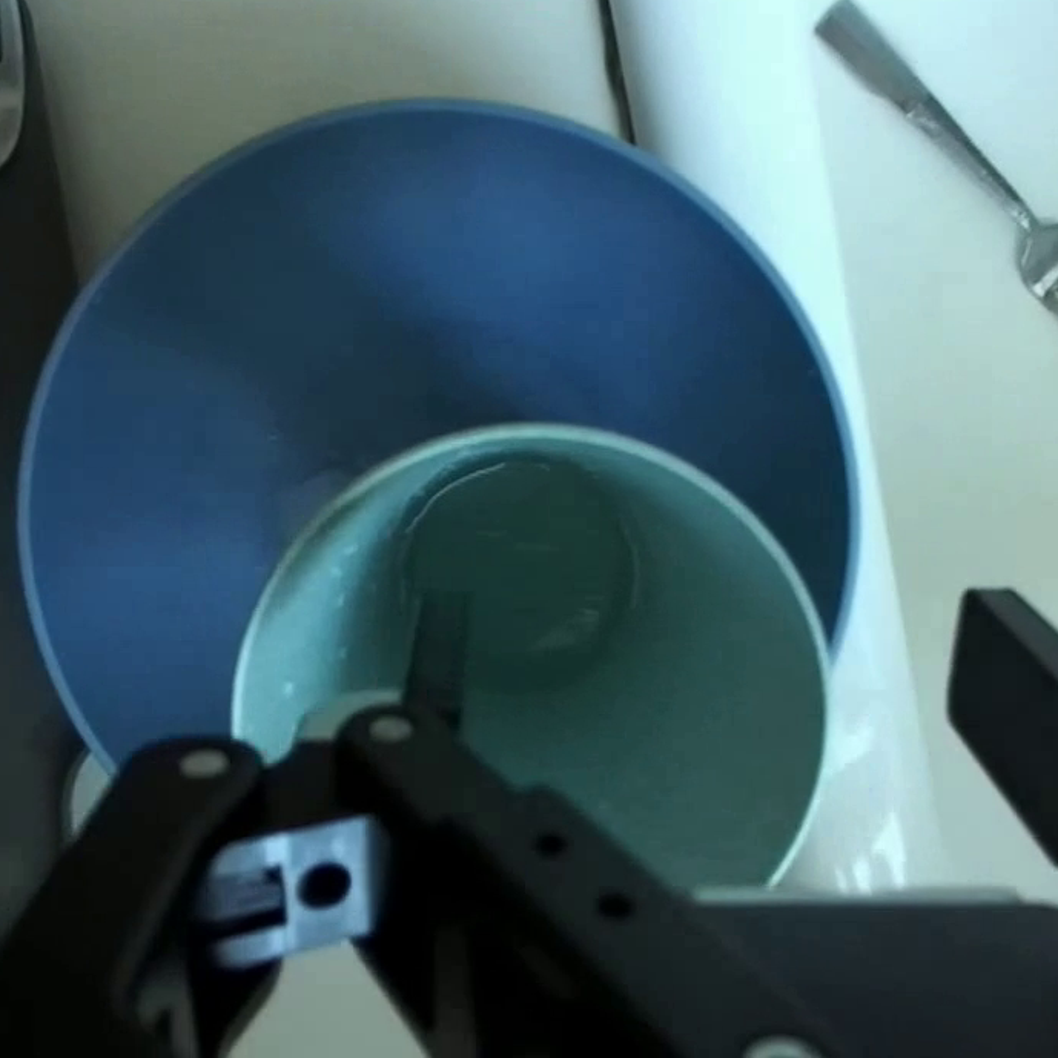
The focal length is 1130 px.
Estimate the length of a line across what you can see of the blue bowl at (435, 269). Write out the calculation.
True size ≈ 15.8 cm
Edges: (22, 469), (814, 345)
Apparent size = √((814 - 22)² + (469 - 345)²) = 802 px
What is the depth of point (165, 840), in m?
0.100
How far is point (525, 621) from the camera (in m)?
0.293
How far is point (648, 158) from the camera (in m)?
0.215
